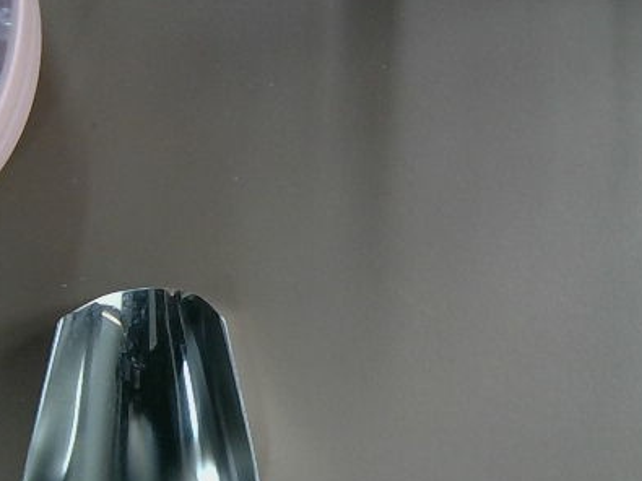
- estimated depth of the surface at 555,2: 0.338 m.
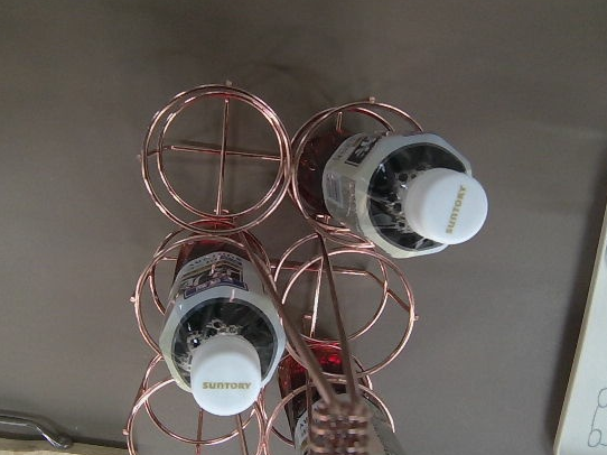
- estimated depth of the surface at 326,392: 0.141 m.
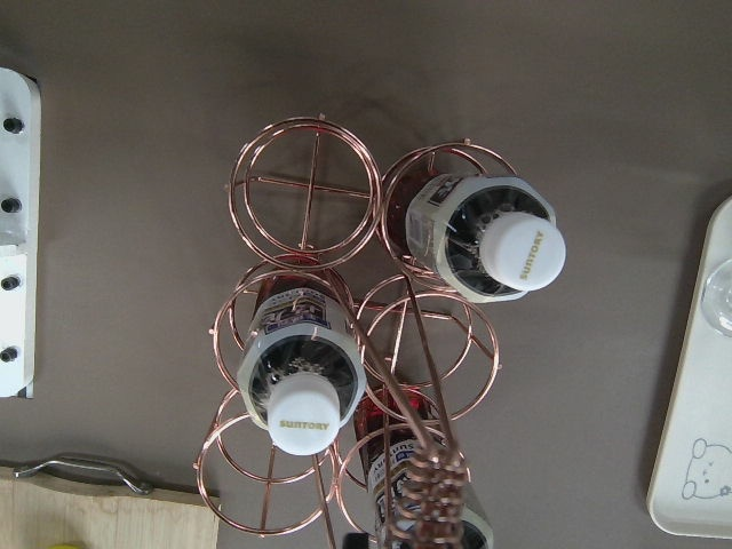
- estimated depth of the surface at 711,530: 0.477 m.
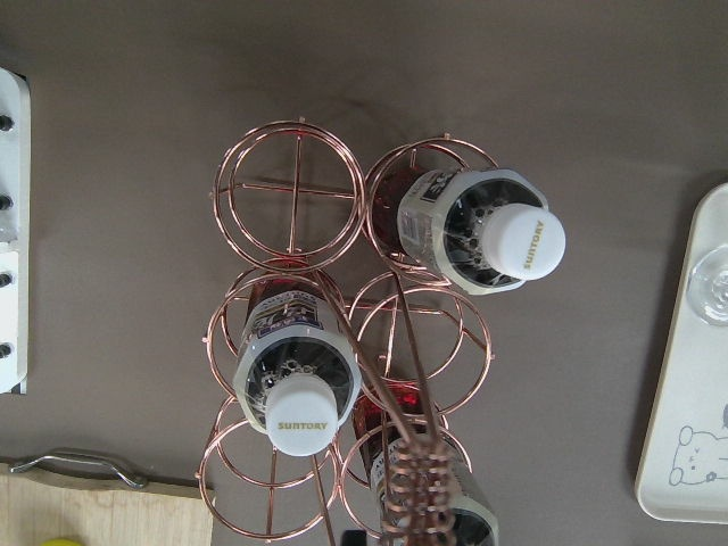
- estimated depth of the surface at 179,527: 0.455 m.
